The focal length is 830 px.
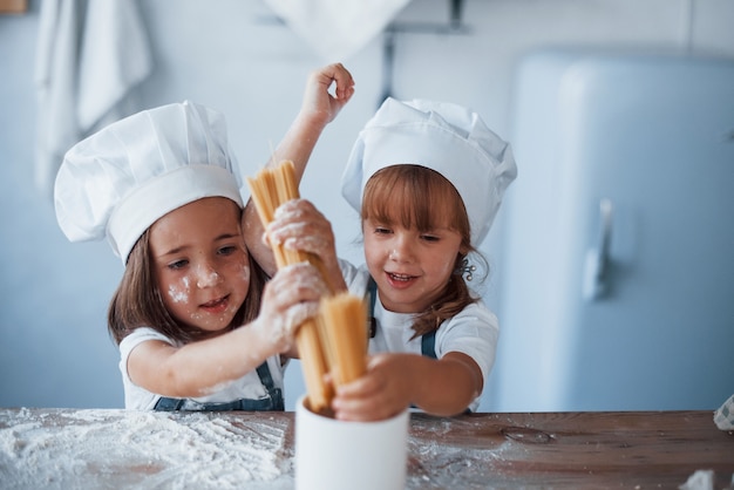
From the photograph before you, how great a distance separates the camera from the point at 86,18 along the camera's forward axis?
1.95 meters

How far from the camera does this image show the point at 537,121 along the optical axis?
1912 millimetres

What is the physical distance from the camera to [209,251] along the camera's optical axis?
1061mm

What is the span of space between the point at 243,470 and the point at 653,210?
49.2 inches

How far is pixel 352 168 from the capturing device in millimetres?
1249

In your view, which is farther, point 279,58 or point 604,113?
point 279,58

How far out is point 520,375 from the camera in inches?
80.9

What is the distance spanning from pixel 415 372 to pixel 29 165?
163cm

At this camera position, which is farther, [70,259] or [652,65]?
[70,259]

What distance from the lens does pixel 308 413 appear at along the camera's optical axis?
2.13 ft

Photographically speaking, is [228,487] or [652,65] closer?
[228,487]

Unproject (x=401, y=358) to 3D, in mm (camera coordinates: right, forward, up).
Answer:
(29, 701, -96)

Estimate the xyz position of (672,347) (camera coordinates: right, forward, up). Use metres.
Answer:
(0.68, 1.84, -0.23)

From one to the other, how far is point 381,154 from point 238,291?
11.0 inches

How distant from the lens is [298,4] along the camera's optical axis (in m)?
1.86

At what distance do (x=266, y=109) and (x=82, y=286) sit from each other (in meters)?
0.65

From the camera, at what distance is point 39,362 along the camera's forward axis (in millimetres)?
2152

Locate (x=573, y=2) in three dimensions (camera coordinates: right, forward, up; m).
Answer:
(0.51, 2.04, 0.60)

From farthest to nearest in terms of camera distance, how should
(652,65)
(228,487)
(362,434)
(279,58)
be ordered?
(279,58) > (652,65) > (228,487) > (362,434)

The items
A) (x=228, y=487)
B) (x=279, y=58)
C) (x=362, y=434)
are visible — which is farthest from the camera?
(x=279, y=58)

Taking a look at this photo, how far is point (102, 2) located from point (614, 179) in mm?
1219

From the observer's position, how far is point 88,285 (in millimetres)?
2105

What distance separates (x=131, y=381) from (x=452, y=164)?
0.51m
